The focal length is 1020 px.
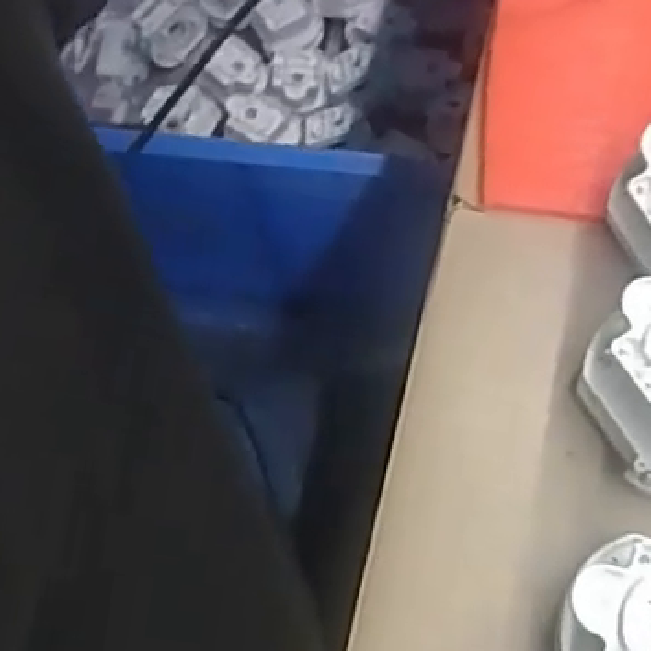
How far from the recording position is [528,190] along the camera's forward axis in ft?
1.36

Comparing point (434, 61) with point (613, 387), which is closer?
point (613, 387)

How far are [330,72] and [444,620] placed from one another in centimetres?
67.2

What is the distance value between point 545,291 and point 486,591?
0.382 ft

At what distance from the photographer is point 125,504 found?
0.954 ft

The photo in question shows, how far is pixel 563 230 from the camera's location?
0.41 metres

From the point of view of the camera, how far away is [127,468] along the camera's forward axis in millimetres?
293

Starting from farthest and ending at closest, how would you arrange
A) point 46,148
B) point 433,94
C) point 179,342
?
point 433,94 → point 179,342 → point 46,148

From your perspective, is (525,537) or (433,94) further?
(433,94)

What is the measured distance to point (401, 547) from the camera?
0.37 metres

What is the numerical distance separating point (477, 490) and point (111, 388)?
156 mm

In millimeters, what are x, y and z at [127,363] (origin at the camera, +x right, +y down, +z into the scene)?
(-55, 10, 288)

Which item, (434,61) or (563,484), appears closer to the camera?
(563,484)

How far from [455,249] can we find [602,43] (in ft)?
0.39

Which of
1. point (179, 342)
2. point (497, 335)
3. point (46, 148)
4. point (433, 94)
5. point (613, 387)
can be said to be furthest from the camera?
point (433, 94)

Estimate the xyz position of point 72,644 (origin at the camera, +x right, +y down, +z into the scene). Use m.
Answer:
(-0.065, 0.082, 0.270)

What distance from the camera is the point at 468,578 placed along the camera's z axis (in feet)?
1.21

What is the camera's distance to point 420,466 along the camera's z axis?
0.39 meters

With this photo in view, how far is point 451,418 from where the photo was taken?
39.0 cm

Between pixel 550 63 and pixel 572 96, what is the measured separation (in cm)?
1.9

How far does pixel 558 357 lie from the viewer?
1.279 ft

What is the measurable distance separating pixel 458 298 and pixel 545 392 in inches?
1.99

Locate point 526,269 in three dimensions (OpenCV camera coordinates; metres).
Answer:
(0.080, -0.022, 0.404)
